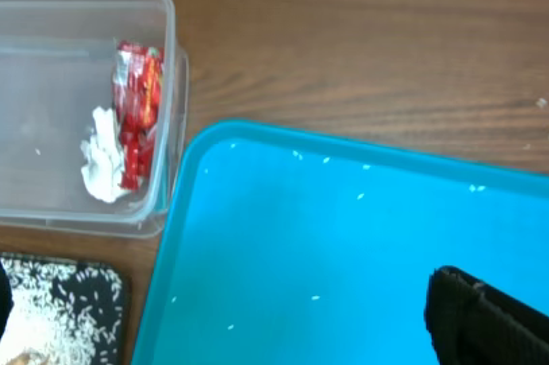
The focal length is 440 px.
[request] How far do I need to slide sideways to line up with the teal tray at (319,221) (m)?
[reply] right: 0.09
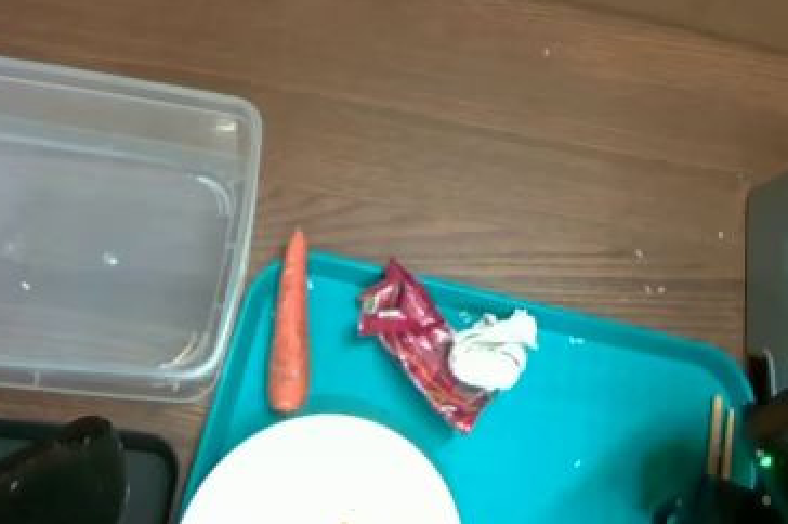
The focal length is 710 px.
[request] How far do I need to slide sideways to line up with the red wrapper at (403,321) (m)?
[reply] left: 0.04
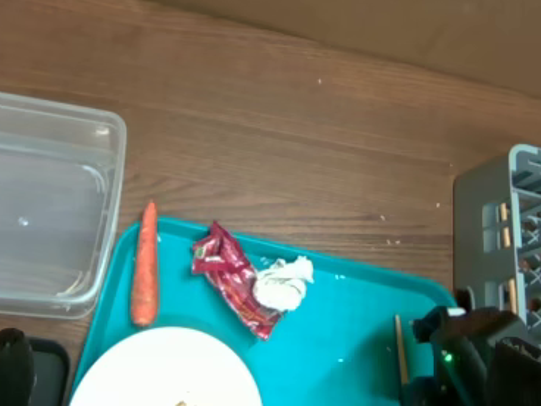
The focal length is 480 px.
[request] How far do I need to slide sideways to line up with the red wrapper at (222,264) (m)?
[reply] left: 0.04
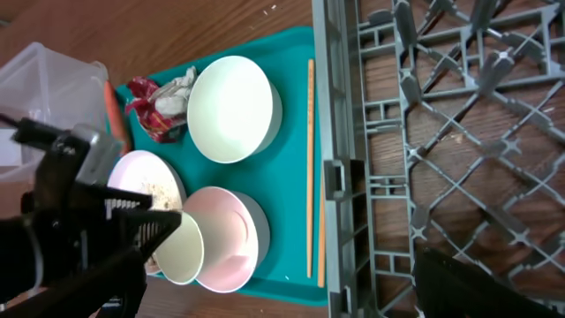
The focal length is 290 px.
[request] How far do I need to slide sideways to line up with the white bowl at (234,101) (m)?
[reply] left: 0.06
